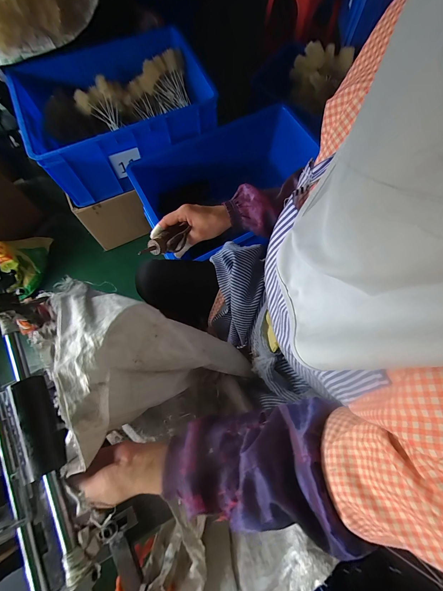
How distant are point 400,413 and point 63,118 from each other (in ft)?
3.890

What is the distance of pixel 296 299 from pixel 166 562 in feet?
1.465

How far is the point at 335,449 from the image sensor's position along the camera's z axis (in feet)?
0.732

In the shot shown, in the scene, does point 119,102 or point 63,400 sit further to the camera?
point 119,102

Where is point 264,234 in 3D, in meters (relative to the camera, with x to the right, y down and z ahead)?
(0.075, -0.107, 0.444)

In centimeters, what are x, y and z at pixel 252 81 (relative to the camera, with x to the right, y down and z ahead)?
(15.6, -107.8, 128.4)

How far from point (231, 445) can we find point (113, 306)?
0.239 meters

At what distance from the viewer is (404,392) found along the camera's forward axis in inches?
6.03

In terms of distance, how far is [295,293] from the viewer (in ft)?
0.827

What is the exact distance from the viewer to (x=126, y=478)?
307mm

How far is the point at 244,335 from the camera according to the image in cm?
54.9

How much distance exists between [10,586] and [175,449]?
1.287 feet

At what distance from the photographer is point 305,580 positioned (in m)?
0.314

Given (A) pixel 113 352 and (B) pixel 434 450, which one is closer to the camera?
(B) pixel 434 450

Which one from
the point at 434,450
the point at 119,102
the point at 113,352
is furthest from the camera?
the point at 119,102

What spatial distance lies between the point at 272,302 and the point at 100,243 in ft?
3.586

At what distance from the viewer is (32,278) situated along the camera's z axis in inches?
46.01

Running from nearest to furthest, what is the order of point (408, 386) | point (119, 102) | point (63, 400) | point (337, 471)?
point (408, 386) < point (337, 471) < point (63, 400) < point (119, 102)

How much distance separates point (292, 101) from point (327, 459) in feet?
5.670

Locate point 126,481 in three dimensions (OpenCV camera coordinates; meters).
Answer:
(-0.112, 0.221, 0.306)

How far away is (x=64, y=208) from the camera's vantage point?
1.399m

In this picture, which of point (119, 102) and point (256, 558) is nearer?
point (256, 558)

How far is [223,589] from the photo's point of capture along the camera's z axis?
378 mm
